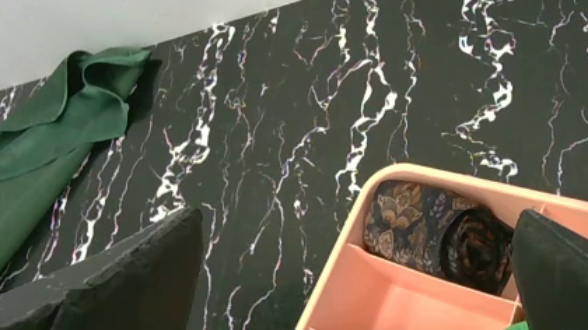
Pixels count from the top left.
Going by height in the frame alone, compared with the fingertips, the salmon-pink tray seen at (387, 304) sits lower.
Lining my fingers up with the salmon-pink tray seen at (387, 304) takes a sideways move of 2.5 cm right.
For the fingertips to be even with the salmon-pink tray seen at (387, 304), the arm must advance 9.4 cm.
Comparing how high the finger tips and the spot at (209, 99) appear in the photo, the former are lower.
